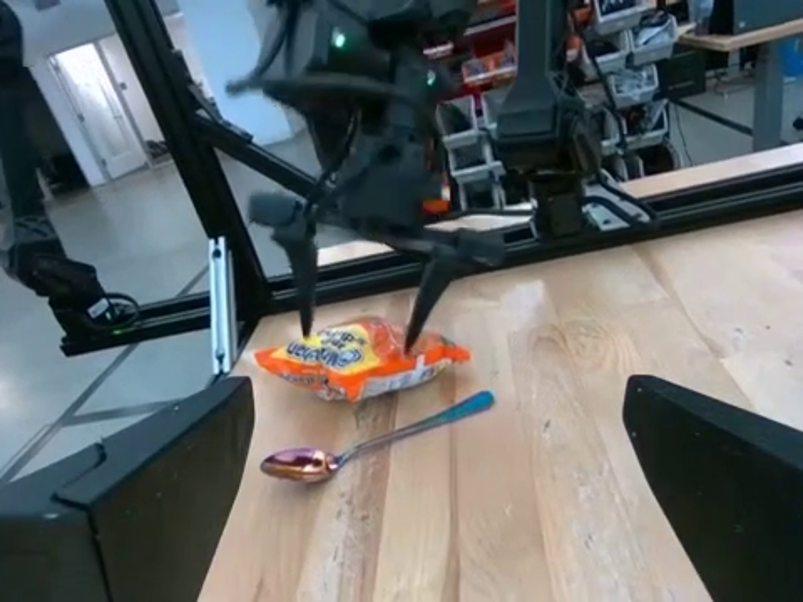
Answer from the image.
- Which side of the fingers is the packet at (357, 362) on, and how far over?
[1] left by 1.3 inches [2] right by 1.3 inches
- [1]
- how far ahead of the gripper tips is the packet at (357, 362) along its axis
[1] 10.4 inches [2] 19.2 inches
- [1]
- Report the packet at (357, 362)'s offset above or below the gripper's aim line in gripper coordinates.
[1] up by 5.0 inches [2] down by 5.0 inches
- [2]
